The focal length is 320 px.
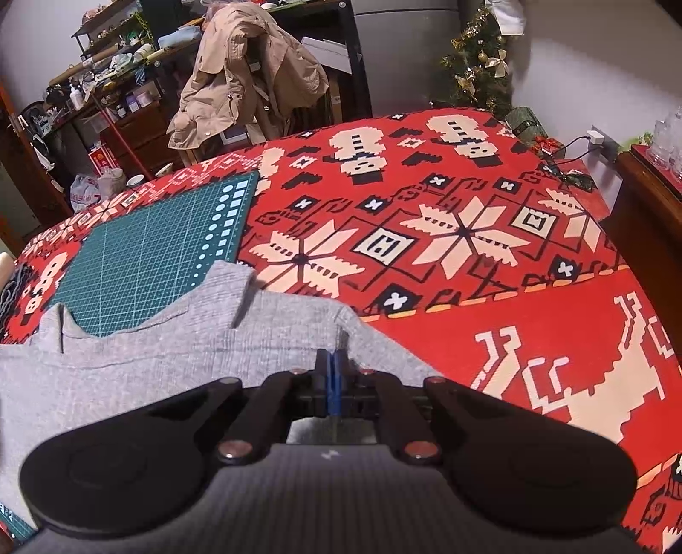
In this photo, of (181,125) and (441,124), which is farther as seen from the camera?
(181,125)

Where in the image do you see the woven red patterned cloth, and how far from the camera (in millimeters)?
(469, 256), 202 millimeters

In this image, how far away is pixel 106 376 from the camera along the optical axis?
186 mm

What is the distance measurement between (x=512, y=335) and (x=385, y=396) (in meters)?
0.119

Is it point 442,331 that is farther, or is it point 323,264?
point 323,264

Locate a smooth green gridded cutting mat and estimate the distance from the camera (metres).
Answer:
(157,252), 0.295 metres

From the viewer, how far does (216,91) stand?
83.9cm

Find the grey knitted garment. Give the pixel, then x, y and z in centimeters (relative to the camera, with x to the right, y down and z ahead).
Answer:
(128, 365), at (-14.2, 6.1, 18.7)

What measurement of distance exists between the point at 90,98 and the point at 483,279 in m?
2.106

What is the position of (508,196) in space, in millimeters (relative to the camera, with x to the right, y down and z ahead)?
(154, -71, 233)

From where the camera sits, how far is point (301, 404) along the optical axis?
9.2 centimetres

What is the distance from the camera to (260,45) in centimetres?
77.2

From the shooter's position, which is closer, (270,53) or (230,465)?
(230,465)

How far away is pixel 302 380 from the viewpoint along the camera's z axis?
10.0 centimetres

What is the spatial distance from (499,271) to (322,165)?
22.1 cm

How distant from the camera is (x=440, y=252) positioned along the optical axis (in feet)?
0.691

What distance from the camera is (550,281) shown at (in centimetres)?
17.2

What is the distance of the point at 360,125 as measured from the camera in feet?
1.263

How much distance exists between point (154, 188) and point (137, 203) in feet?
0.119

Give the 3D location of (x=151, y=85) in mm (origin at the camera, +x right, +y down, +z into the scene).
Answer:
(-982, -1078, 1305)
